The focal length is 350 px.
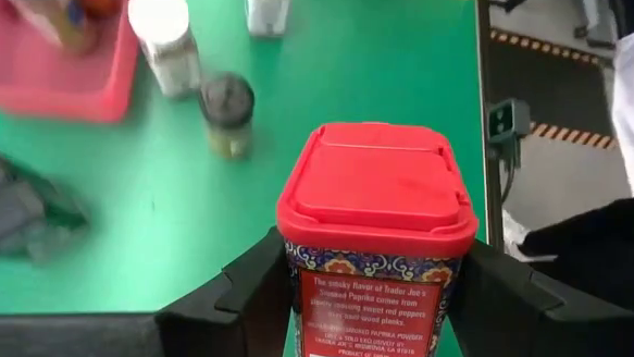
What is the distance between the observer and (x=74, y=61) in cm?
37.1

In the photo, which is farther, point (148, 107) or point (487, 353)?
point (148, 107)

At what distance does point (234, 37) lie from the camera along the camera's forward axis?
0.421 m

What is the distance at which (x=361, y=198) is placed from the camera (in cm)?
8.2

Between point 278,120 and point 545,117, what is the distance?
163.5 centimetres

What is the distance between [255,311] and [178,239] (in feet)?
1.043

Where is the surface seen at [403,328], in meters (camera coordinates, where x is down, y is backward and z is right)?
(0.037, -0.086, 0.022)

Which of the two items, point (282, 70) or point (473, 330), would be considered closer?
point (473, 330)

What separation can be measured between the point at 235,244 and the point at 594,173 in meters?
1.828

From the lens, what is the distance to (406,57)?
1.541 feet

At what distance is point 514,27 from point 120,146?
6.269ft

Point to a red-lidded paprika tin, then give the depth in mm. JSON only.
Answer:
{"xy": [372, 239], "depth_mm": 76}

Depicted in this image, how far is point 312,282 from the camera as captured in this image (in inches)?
3.32

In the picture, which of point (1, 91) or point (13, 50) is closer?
point (1, 91)

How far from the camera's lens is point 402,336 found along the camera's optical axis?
0.288 feet

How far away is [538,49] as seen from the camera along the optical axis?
1691 millimetres

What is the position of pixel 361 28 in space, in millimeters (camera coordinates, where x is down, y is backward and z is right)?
(-198, -465, 59)

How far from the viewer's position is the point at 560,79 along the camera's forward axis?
1.672 meters
